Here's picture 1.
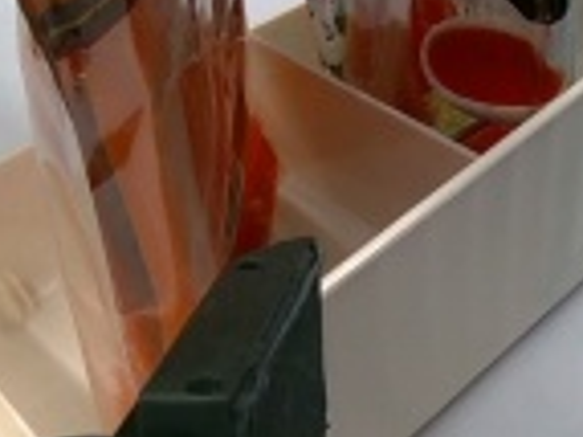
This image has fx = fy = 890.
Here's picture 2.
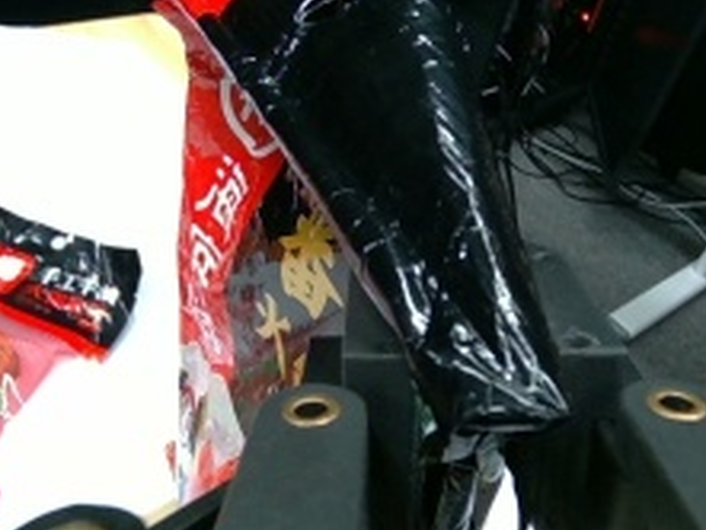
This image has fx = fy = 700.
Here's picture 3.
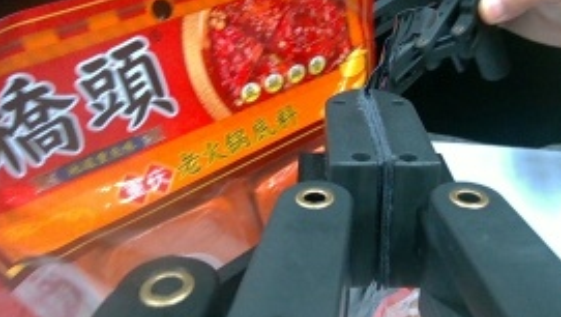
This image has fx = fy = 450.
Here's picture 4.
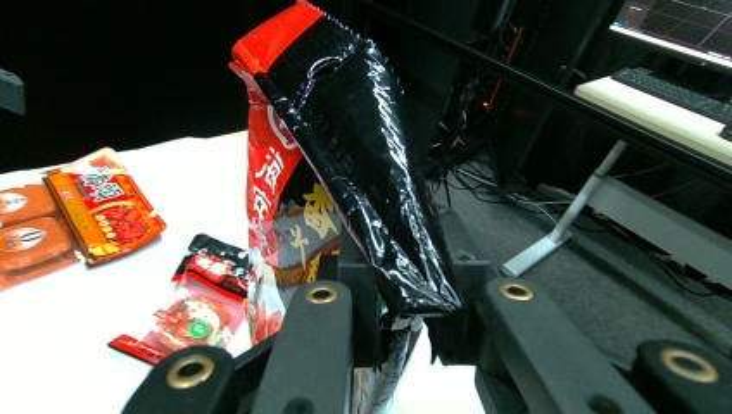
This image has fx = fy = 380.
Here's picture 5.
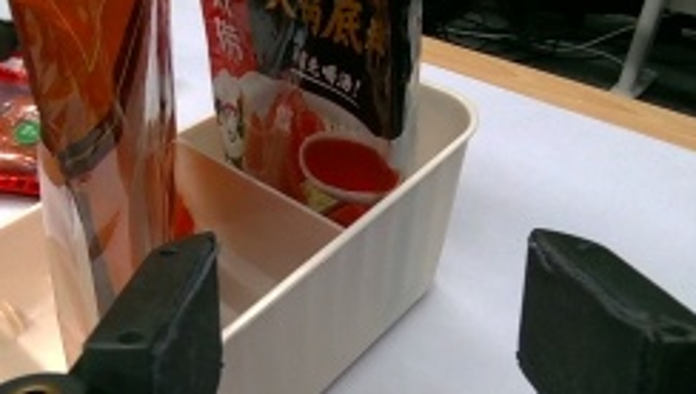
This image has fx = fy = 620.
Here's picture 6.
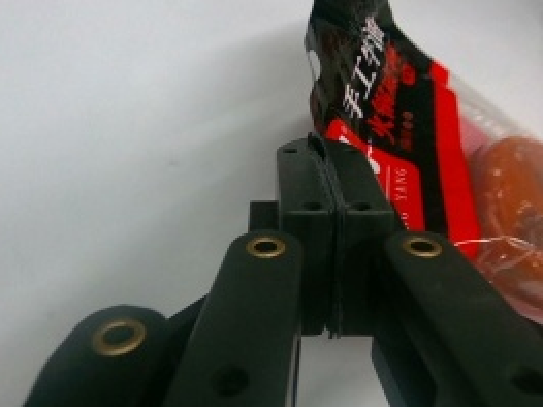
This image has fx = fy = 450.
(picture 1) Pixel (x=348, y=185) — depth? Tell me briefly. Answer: Approximately 28.7 cm.
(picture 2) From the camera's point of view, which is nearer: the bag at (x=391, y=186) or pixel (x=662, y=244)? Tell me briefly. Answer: The bag at (x=391, y=186) is nearer.
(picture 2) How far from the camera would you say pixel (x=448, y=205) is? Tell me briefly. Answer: I'd estimate 8.5 cm.
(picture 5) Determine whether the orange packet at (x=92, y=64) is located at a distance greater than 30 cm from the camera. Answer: no
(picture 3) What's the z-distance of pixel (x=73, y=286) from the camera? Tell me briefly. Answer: It's roughly 19.8 cm from the lens.
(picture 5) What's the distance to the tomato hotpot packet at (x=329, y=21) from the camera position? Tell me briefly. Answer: I'd estimate 21.8 cm.
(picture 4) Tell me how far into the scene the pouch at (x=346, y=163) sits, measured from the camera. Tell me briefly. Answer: Looks like 9.2 cm.
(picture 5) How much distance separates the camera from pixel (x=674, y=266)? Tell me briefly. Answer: Depth: 30.8 cm.
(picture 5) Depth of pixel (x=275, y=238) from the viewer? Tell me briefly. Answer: Depth: 26.7 cm.
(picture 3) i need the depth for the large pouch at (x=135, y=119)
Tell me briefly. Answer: 18.1 cm, roughly.
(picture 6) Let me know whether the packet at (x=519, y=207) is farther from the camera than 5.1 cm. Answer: yes
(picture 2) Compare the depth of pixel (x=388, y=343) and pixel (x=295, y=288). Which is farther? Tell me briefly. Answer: I'd go with pixel (x=295, y=288).
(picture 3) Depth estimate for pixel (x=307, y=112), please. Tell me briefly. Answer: That's 21.5 cm.
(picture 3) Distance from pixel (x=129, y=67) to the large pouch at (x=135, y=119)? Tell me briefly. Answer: Around 2.1 cm.
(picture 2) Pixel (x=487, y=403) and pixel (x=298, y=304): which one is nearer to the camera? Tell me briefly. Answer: Pixel (x=487, y=403), it seems.
